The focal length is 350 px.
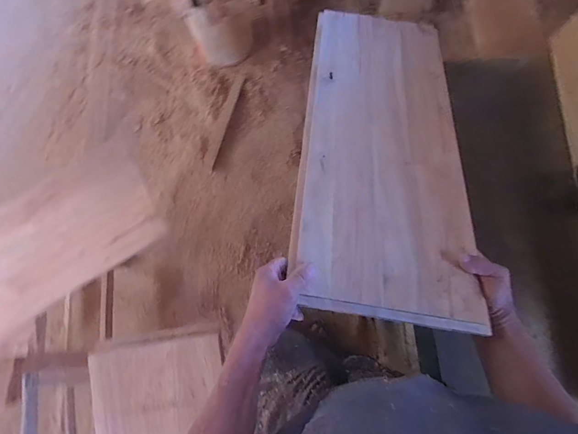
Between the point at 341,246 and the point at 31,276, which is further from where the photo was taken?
the point at 31,276

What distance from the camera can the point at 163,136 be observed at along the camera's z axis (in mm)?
1583

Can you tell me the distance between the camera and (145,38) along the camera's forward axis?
1.709 m

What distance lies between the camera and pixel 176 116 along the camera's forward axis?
1.607 m

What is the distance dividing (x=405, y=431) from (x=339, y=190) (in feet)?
1.205

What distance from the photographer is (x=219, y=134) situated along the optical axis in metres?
1.553

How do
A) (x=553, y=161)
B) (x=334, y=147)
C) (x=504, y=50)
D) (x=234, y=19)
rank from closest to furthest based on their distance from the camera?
(x=334, y=147) < (x=553, y=161) < (x=504, y=50) < (x=234, y=19)

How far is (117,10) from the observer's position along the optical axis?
1752 mm

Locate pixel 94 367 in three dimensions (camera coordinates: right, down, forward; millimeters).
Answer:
(-431, 332, 760)

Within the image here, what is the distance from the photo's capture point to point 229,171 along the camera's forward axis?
5.061 ft

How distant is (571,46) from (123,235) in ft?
3.472

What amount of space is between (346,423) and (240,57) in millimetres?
1650

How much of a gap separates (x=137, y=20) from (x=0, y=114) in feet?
2.798

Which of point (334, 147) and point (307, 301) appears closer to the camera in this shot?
point (307, 301)

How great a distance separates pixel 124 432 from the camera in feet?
2.521

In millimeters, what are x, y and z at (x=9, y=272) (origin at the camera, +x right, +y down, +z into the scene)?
(-727, 143, 867)

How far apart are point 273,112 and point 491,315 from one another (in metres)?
1.341

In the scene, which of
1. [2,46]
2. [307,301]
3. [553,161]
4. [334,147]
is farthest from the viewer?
[2,46]

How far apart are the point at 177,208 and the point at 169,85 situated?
645mm

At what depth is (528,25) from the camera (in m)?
0.752

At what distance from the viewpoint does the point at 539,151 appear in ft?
2.348

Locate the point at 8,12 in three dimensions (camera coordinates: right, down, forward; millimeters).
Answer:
(-1564, -1136, 1773)
